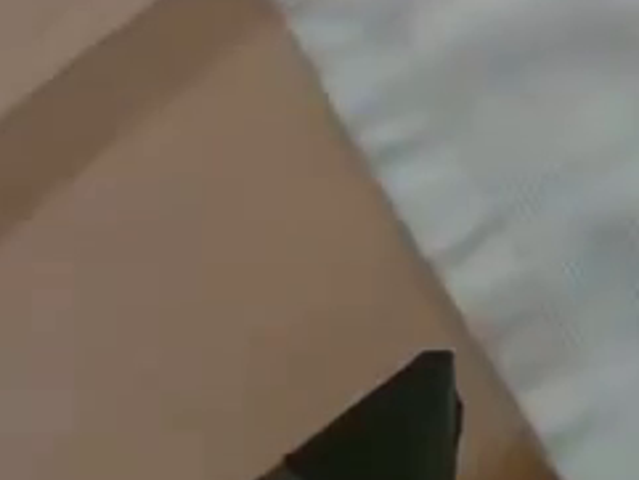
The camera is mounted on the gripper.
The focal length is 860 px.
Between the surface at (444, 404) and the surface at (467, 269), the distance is 2.3 inches.
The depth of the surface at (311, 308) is 5.8 inches.
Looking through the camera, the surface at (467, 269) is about 5.7 inches away.
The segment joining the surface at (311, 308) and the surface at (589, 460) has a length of 2.2 inches.
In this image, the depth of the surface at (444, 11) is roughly 5.6 inches.
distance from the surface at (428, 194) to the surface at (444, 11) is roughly 1.2 inches
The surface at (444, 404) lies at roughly 3.5 inches from the camera.
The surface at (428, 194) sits 5.7 inches from the camera.
